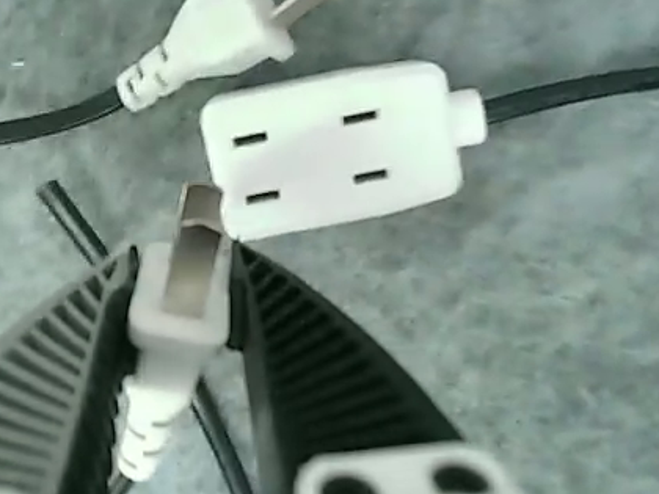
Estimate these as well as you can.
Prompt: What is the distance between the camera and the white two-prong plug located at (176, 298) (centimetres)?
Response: 10.9 centimetres.

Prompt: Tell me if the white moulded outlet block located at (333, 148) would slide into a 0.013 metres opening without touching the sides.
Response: Nope.

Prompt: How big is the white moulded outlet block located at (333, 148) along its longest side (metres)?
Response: 0.058 metres.

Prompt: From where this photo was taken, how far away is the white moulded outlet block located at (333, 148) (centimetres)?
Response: 14.5 centimetres.

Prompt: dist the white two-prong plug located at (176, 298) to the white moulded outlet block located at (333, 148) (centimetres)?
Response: 5.2 centimetres.

